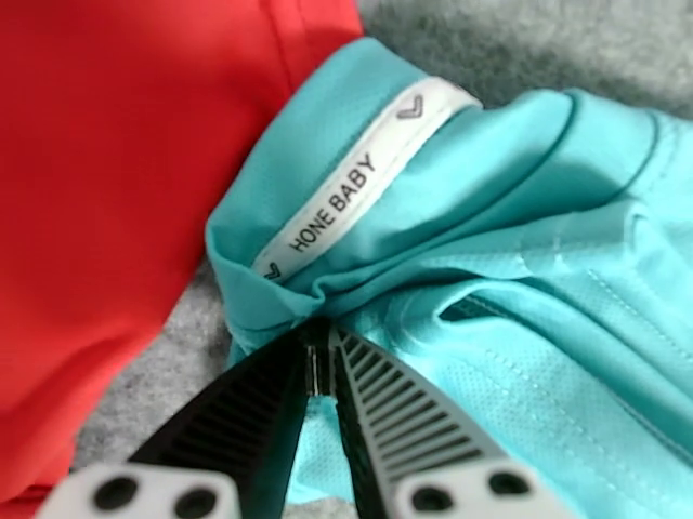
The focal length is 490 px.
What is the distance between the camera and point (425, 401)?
3.80 inches

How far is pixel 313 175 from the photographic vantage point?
6.10 inches

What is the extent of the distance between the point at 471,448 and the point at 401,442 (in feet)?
0.040

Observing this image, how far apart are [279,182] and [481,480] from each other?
0.354 ft

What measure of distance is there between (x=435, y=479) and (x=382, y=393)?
25 millimetres

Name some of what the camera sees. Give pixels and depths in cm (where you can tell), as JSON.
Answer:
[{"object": "white neck label", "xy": [357, 178], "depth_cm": 15.1}, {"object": "red shirt", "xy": [120, 162]}]

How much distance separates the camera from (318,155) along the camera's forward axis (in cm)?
15.3

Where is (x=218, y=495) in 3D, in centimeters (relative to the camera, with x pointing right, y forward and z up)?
(-1.8, 7.4, -3.6)

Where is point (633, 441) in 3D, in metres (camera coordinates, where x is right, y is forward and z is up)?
(0.092, 0.153, -0.058)

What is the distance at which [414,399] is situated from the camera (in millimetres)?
97

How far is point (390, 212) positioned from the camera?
15.3 cm

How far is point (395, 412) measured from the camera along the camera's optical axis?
94 millimetres

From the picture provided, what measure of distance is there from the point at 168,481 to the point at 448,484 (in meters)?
0.043

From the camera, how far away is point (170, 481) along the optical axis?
0.076 meters

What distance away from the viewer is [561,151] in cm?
14.6
